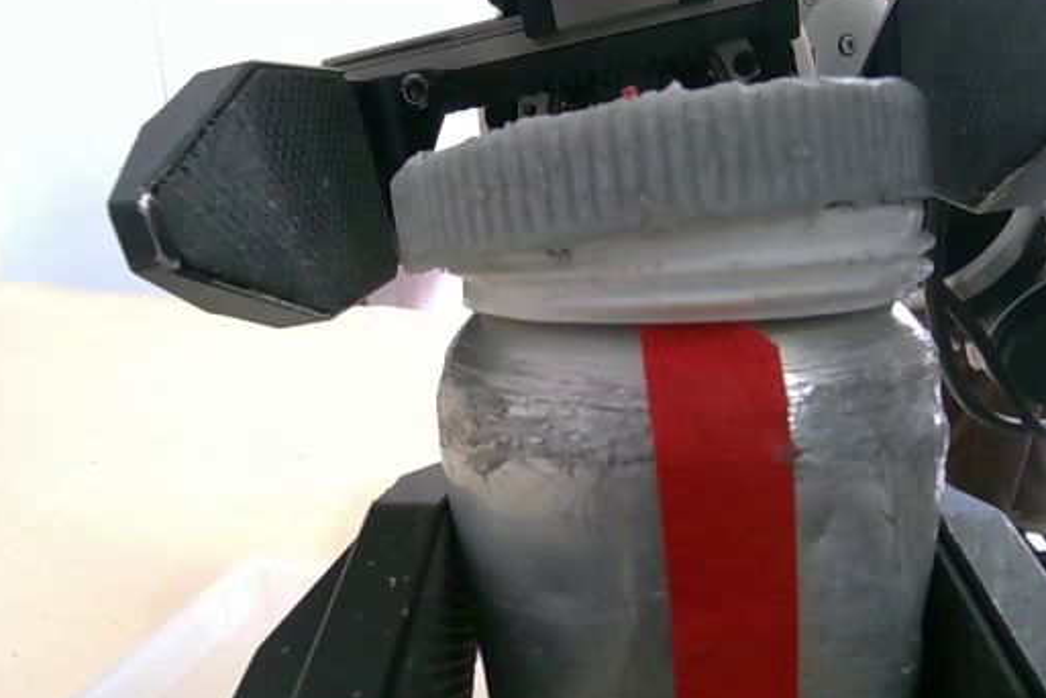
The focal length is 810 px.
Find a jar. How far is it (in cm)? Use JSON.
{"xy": [690, 611], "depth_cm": 6.2}
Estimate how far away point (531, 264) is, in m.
0.063
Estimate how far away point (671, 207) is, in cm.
5.8
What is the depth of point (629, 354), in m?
0.061
